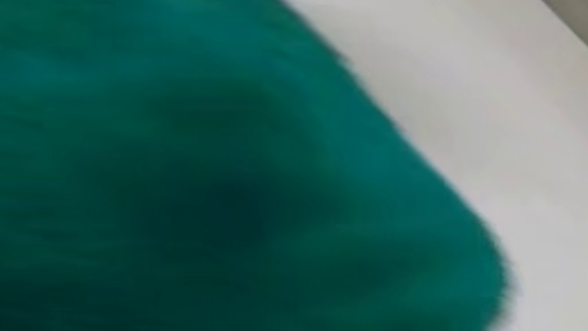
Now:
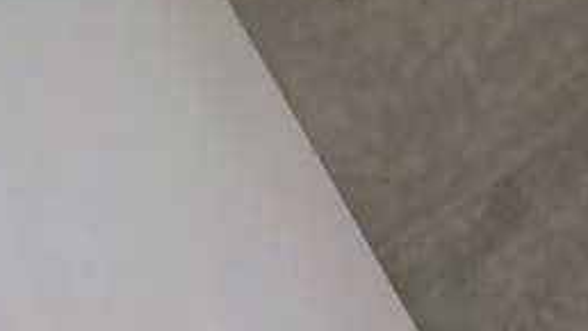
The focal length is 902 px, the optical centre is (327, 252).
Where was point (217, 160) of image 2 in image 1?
[529, 102]
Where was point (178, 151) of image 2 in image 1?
[498, 108]
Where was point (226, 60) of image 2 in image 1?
out of view
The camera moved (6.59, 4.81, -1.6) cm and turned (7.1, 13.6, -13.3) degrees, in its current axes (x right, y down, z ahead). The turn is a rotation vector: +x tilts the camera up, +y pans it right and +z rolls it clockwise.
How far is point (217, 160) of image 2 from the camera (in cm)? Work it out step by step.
In image 1: (529, 102)
Lens distortion: small
With the camera's turn undone = (529, 102) rotated by (-7.1, -13.6, 13.3) degrees = (327, 241)
Disparity in x = 327 - 217 = 110 px
Pixels from centre = 327 - 327 = 0 px
Depth = (focal length · move right - pixels from centre · move ahead) / disparity = (902 · 6.59 - 0 · (-1.6)) / 110 = (5944.18 - 0) / 110 = 5944.18 / 110 = 54.0 cm
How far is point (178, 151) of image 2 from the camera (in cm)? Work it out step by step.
In image 1: (498, 108)
Lens distortion: small
With the camera's turn undone = (498, 108) rotated by (-7.1, -13.6, 13.3) degrees = (298, 240)
Disparity in x = 298 - 178 = 120 px
Pixels from centre = 298 - 327 = -29 px
Depth = (focal length · move right - pixels from centre · move ahead) / disparity = (902 · 6.59 - (-29) · (-1.6)) / 120 = (5944.18 - 46.4) / 120 = 5897.78 / 120 = 49.1 cm
